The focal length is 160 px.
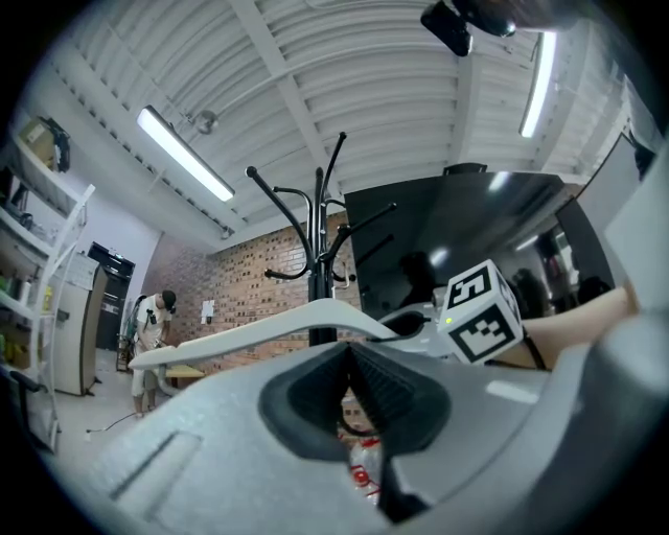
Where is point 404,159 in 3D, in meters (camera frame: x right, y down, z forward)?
(0.673, -1.126, 1.407)

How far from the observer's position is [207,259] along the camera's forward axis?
190.3 centimetres

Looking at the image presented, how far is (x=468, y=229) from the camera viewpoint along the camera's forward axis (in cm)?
37.0

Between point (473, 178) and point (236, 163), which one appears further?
point (236, 163)

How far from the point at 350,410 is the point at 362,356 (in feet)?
4.324

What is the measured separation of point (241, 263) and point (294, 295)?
2.788 feet

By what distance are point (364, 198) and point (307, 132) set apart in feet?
3.512

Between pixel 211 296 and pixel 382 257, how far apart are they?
2.070 meters

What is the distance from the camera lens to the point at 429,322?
177 mm

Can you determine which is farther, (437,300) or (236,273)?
(236,273)

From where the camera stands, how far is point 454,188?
0.431 meters

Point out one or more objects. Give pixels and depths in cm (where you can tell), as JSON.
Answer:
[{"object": "hanger", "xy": [260, 329]}, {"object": "rack", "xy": [317, 226], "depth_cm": 35.7}]

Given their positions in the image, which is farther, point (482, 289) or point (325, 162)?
point (325, 162)

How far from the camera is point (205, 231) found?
174.4cm

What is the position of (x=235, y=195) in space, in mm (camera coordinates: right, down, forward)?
(-1271, -858, 1625)

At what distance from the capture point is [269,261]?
1513 millimetres

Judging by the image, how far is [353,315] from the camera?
195mm

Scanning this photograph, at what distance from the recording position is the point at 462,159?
3.921 feet
